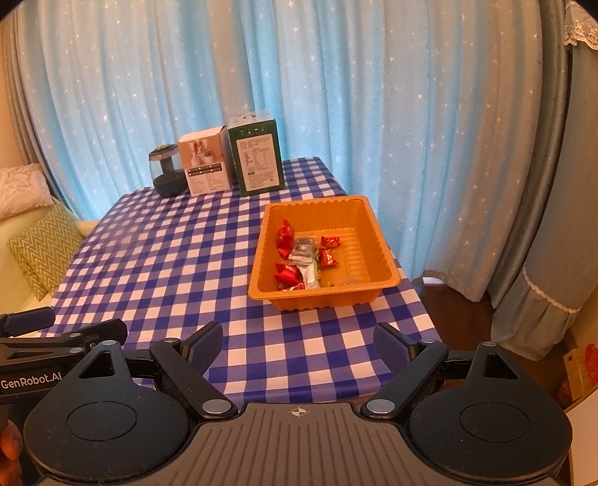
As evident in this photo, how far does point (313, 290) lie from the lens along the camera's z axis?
0.38 m

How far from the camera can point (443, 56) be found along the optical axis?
0.68m

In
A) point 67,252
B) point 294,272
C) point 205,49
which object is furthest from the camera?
point 67,252

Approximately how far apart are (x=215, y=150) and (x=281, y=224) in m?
0.36

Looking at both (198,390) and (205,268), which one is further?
(205,268)

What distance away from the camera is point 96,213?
1.34 m

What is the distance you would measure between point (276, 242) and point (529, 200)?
1.09 m

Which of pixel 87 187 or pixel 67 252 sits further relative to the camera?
pixel 87 187

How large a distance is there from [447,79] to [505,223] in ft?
2.12

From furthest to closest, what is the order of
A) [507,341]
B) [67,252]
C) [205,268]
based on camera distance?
[67,252] → [507,341] → [205,268]

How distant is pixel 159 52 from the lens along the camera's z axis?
0.77m

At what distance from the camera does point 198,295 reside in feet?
1.60

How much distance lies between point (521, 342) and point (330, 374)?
1.22 meters

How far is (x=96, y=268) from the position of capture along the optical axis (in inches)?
22.99

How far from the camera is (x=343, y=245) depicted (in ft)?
1.82

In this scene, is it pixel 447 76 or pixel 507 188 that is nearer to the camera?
pixel 447 76

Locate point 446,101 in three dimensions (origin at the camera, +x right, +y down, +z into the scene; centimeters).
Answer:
(54.7, -56.9, 79.7)

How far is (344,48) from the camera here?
0.77 meters

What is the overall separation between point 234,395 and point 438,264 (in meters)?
1.32

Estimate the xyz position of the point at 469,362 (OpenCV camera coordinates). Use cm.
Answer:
(5.8, 3.5, 7.6)

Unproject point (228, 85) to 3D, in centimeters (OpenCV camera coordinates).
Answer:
(-23.1, -58.3, 80.3)

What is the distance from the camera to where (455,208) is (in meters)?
1.11

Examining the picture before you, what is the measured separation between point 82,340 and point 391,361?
0.16 metres
